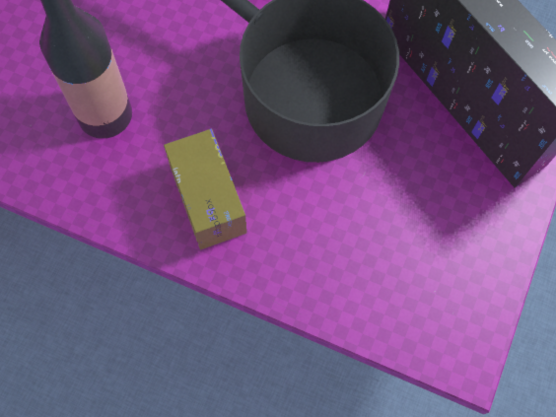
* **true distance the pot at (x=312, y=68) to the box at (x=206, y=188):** 25.9 centimetres
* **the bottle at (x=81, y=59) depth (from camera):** 85.6 centimetres
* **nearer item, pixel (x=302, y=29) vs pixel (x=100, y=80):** pixel (x=100, y=80)
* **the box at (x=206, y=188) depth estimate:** 93.5 centimetres
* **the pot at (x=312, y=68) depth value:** 107.2 centimetres
